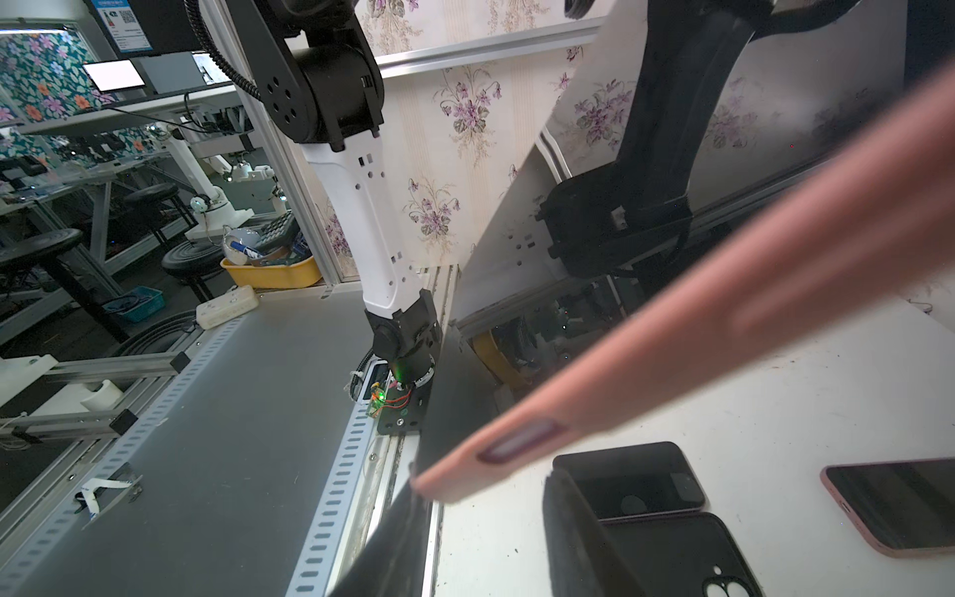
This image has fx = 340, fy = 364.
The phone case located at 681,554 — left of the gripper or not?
No.
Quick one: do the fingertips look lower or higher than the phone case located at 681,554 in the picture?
Higher.
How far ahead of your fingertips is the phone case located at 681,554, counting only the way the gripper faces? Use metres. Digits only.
0.115
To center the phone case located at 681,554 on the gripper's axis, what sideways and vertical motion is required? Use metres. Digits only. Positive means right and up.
(0.188, -0.259)
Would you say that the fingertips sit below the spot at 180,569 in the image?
No.
